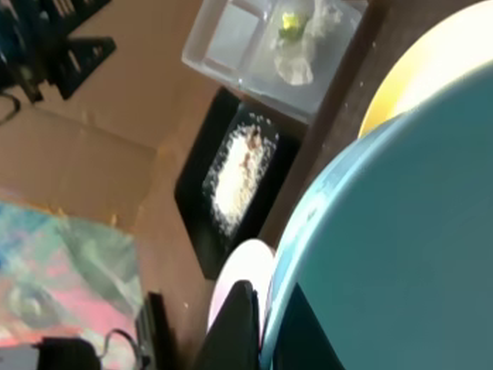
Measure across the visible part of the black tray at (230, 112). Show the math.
Real span ~ 20.5 cm
Edges: (195, 254), (262, 110)
Apparent span = sqrt((262 - 195)**2 + (254 - 110)**2) = 159 px
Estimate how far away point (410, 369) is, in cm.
13.0
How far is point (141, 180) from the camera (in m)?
1.06
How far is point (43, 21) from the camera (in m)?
0.37
